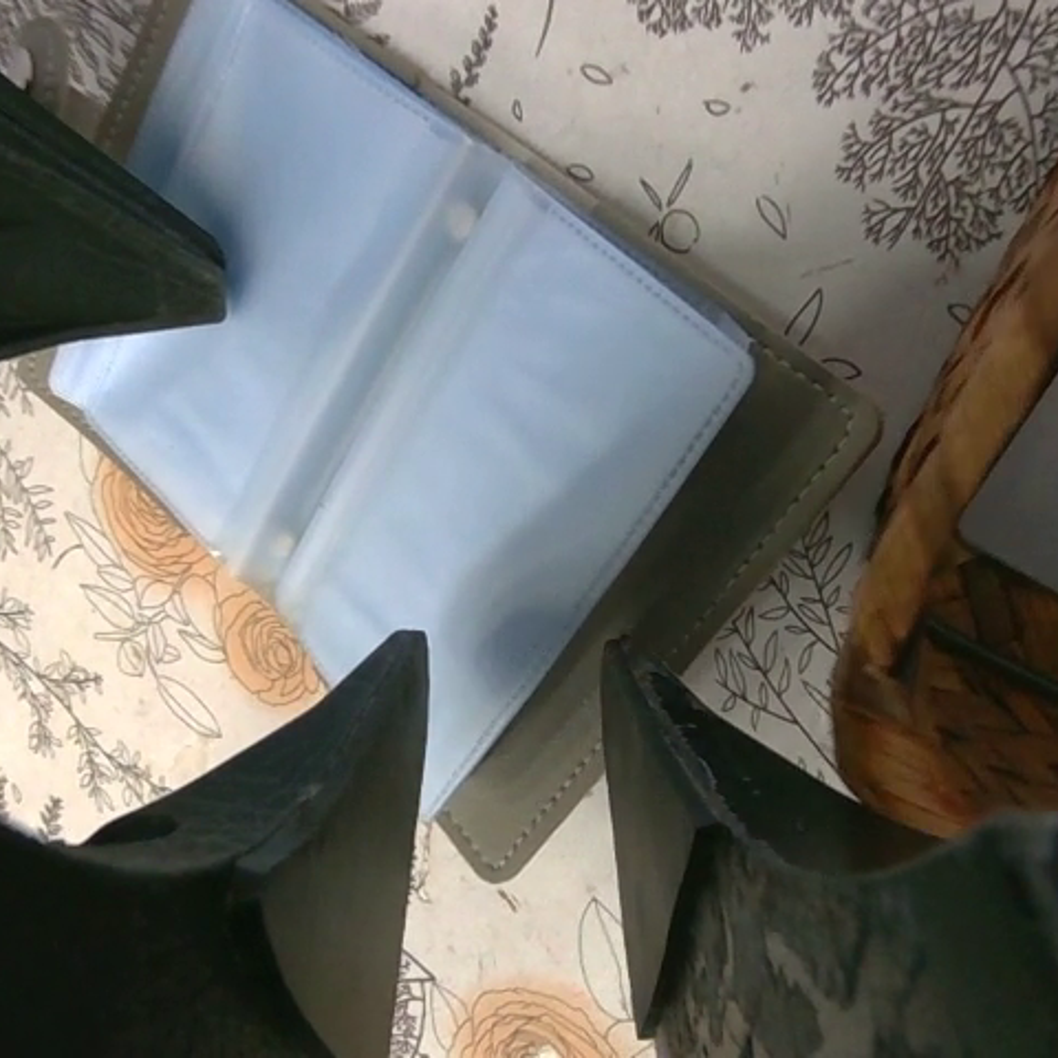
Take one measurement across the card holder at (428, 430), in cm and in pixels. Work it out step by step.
Real span ≈ 9.3 cm
Edge pixels: (221, 552), (501, 157)
Span in the image = √((501 − 221)² + (552 − 157)²) = 484 px
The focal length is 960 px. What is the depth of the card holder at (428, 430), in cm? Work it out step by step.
Depth = focal length × real span ÷ span in the image = 960 × 9.3 ÷ 484 = 18.4 cm
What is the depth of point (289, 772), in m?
0.089
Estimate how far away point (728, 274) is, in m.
0.154
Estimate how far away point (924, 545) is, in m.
0.078
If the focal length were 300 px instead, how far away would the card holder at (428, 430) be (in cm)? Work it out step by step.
Depth = focal length × real span ÷ span in the image = 300 × 9.3 ÷ 484 = 5.8 cm
